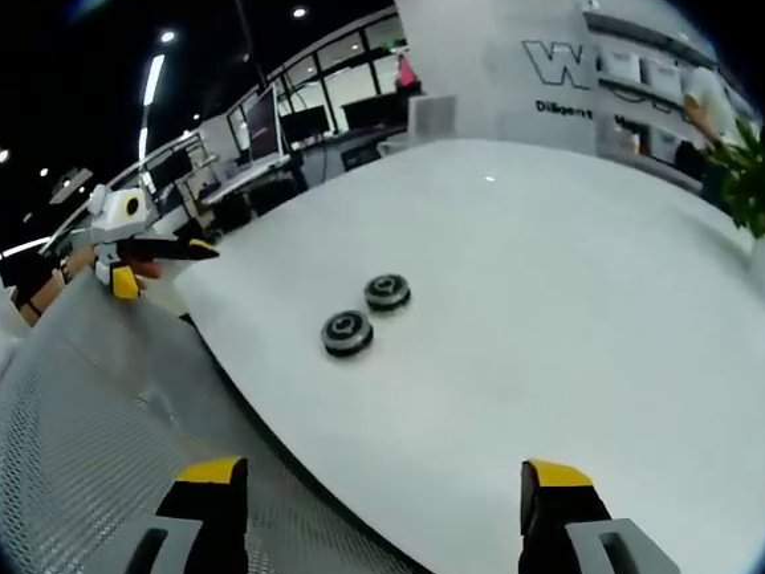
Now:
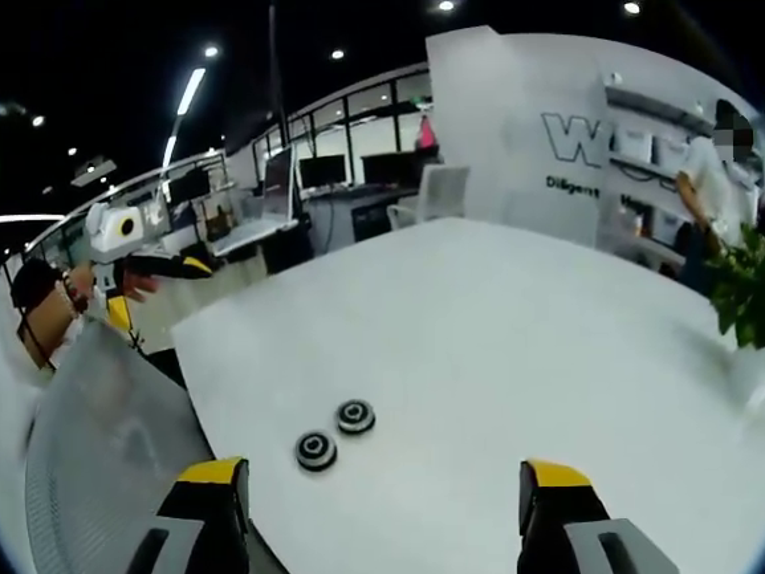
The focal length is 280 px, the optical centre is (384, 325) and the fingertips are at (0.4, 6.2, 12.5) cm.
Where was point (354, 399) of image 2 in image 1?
[383, 275]
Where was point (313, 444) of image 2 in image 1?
[343, 324]
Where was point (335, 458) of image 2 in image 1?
[370, 337]
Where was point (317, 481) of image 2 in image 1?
[349, 369]
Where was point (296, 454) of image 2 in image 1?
[323, 339]
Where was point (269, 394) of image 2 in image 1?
[285, 297]
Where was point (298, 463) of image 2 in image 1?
[326, 349]
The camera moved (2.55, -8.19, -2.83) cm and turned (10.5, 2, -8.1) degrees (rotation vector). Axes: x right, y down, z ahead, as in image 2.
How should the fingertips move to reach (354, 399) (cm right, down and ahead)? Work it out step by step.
In image 1: (383, 275)
Lens distortion: small
Without the rotation = (383, 275) rotated by (-10.5, -2, 8.1) degrees = (377, 326)
Shift in y = 326 - 399 = -73 px
Pixels from centre = 326 - 325 = 1 px
Depth = (focal length × move down - pixels from centre × move ahead) / shift = (280 × (-8.19) - 1 × (-2.83)) / (-73) = (-2293.2 - (-2.83)) / (-73) = -2290.37 / (-73) = 31.4 cm
Right of the camera ≈ -3.4 cm
Down from the camera ≈ 8.5 cm
Offset = (right, down, depth) - fingertips = (-3.4, 8.5, 31.4) - (0.4, 6.2, 12.5) = (-3.8, 2.3, 18.9) cm
Would closing now pinch that exact spot? no
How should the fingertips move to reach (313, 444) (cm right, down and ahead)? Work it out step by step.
In image 1: (343, 324)
Lens distortion: too large to triangulate
Depth ≈ 25.5 cm
Right of the camera ≈ -7.0 cm
Down from the camera ≈ 11.8 cm
Offset = (right, down, depth) - fingertips = (-7.0, 11.8, 25.5) - (0.4, 6.2, 12.5) = (-7.4, 5.6, 13.0) cm
Would closing now pinch that exact spot? no
